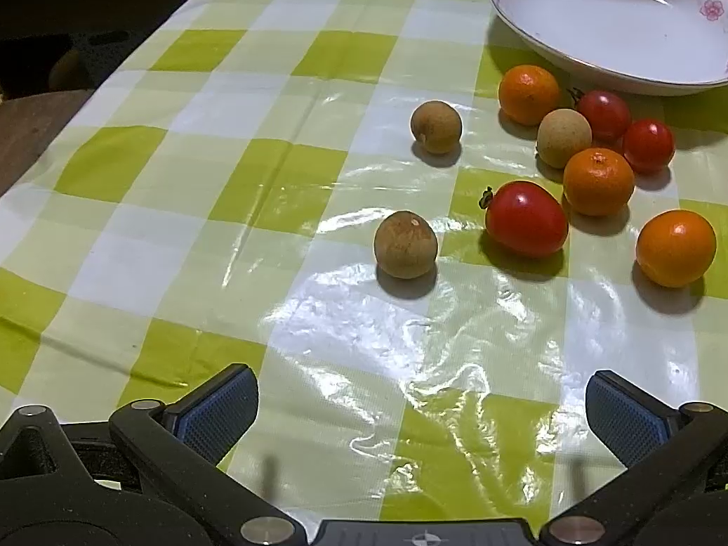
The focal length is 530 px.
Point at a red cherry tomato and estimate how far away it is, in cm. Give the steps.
Pixel: (525, 219)
Endpoints: (516, 180), (534, 259)
Size in the image = √((534 − 516)² + (259 − 180)²) = 81 px
Real size ≈ 3.4 cm
Depth = focal length × real size ÷ size in the image = 530 × 3.4 ÷ 81 = 22.2 cm
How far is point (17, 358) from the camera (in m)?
0.187
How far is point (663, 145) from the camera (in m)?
0.240
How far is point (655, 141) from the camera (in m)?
0.240
